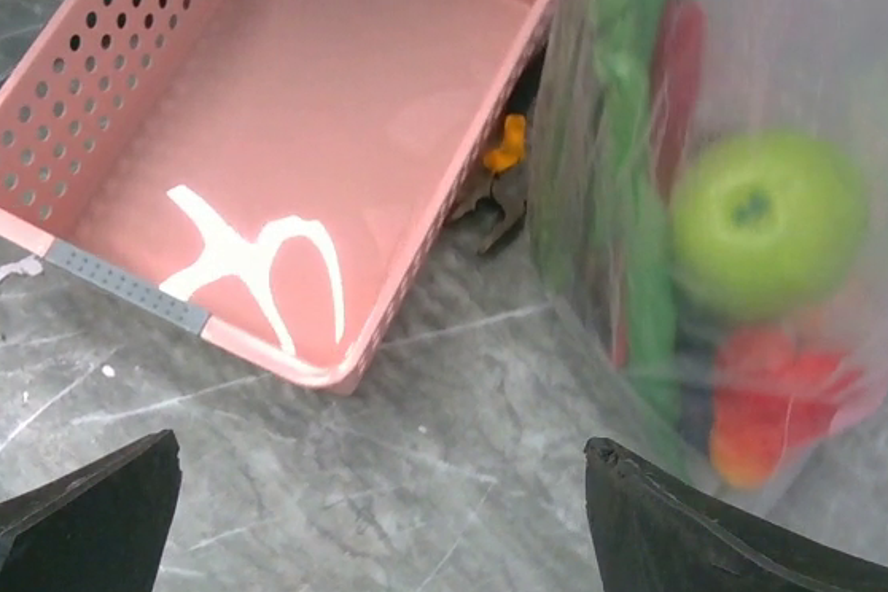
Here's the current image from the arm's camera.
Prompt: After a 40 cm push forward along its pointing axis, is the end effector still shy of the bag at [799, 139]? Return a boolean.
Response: False

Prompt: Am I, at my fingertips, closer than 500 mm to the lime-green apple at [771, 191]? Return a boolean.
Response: True

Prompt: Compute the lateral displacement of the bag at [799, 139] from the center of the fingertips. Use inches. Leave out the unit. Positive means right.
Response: 6.2

